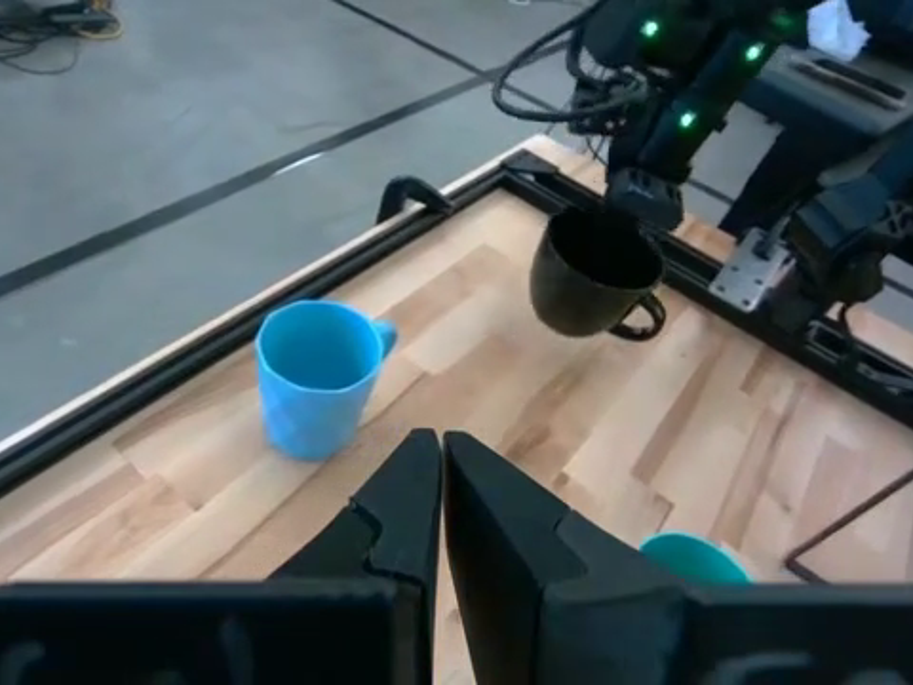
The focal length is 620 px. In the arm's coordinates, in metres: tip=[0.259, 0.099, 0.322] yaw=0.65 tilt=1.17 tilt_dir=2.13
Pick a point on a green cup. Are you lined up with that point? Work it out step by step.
Green cup: pixel (681, 552)
Spot straight below the gripper: below the image
Offset right in the image ≈ 0.205 m
Offset up in the image ≈ 0.108 m
Image right, in the arm's axes = (cos(yaw), sin(yaw)) = (cos(0.65), sin(0.65)) = (0.796, 0.605)
Image up, in the arm's axes = (-sin(yaw), cos(yaw)) = (-0.605, 0.796)
Move = offset right × image right + offset up × image up = 0.205 × (0.796, 0.605) + 0.108 × (-0.605, 0.796) = (0.098, 0.210) m
Goal = tip + move = (0.259, 0.099) + (0.098, 0.210) = (0.357, 0.309) m
Length of the move = √(0.098² + 0.210²) = 0.232 m
Lined up (within 0.02 m)? 0.232 ≥ 0.02, so no
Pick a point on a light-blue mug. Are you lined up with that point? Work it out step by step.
Light-blue mug: pixel (324, 345)
Spot straight below the gripper: below the image
Offset right in the image ≈ -0.006 m
Offset up in the image ≈ 0.286 m
Image right, in the arm's axes = (cos(yaw), sin(yaw)) = (cos(0.65), sin(0.65)) = (0.796, 0.605)
Image up, in the arm's axes = (-sin(yaw), cos(yaw)) = (-0.605, 0.796)
Move = offset right × image right + offset up × image up = -0.006 × (0.796, 0.605) + 0.286 × (-0.605, 0.796) = (-0.178, 0.224) m
Goal = tip + move = (0.259, 0.099) + (-0.178, 0.224) = (0.081, 0.323) m
Length of the move = √((-0.178)² + 0.224²) = 0.286 m
Lined up (within 0.02 m)? 0.286 ≥ 0.02, so no
